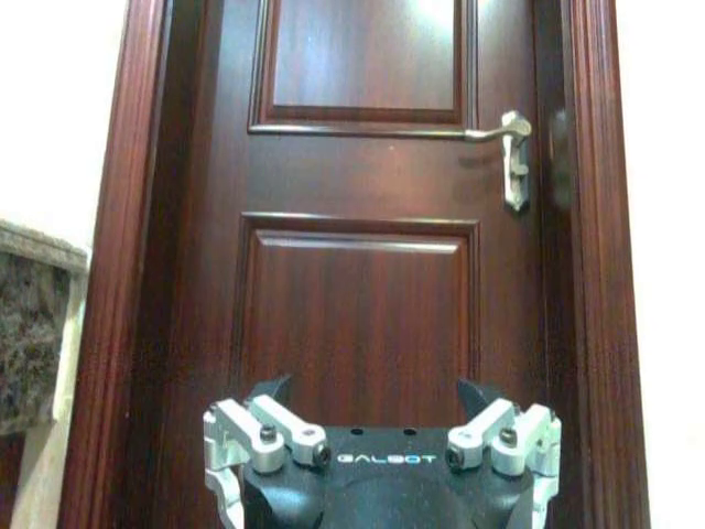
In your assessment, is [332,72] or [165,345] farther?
[332,72]

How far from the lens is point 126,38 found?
0.63 meters

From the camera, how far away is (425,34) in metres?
0.74

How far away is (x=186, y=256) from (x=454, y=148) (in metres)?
0.55

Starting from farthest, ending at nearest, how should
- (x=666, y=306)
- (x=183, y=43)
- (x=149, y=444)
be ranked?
(x=183, y=43) → (x=149, y=444) → (x=666, y=306)

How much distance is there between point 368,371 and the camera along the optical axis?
25.70 inches

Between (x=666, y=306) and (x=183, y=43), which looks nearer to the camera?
(x=666, y=306)

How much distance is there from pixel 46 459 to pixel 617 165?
37.84 inches

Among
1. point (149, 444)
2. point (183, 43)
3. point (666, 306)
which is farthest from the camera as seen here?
point (183, 43)

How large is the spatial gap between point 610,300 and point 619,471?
181mm

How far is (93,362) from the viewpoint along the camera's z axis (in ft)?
1.83

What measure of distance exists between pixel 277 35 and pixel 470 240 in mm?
515

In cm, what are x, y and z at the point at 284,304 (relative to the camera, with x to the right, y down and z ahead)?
(-13.9, 5.1, 67.6)

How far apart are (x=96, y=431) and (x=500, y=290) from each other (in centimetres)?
69.4

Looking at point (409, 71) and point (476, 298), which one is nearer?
point (476, 298)

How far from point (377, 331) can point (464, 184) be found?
27.1 cm

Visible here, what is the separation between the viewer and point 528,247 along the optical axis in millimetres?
670

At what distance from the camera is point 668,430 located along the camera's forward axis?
52.7 centimetres

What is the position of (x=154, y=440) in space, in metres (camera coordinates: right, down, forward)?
(-0.360, 0.227, 0.626)

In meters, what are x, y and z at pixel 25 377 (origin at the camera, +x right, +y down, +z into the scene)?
(-0.474, 0.117, 0.505)

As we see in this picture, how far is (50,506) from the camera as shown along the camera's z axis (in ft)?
1.81

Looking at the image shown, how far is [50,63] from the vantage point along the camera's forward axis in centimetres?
65.6

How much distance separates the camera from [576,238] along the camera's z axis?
0.57m
